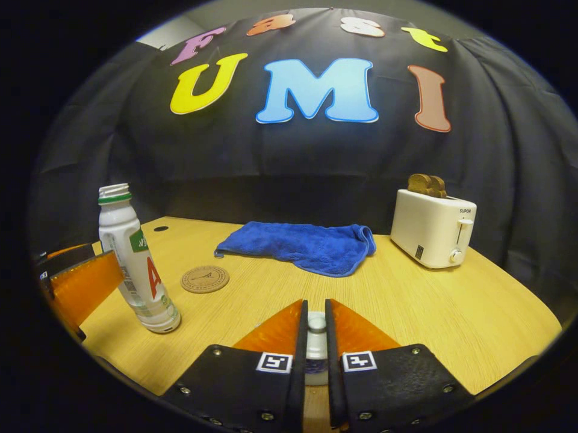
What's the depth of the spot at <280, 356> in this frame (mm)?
around 63 mm
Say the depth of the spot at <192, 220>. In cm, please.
around 76.2 cm
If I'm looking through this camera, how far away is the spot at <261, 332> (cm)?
around 9.0 cm
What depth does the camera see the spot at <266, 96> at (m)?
around 0.592 m
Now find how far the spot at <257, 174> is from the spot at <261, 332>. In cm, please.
around 64.7 cm
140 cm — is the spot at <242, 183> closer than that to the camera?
yes
